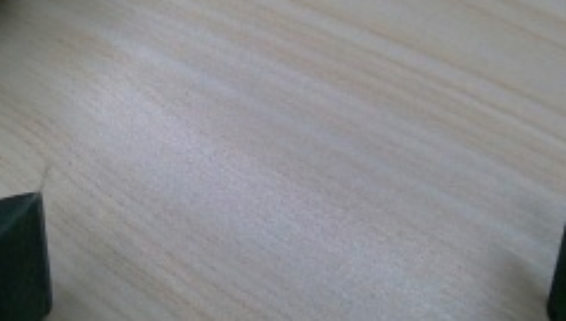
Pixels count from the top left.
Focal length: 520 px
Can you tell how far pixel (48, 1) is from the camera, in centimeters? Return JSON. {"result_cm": 12.9}
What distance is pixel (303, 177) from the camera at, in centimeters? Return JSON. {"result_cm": 11.0}
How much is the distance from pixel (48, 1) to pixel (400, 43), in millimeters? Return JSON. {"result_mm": 89}
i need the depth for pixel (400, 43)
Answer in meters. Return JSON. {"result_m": 0.129}
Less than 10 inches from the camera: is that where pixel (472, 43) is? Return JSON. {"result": true}
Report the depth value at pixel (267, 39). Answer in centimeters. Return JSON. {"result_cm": 12.7}
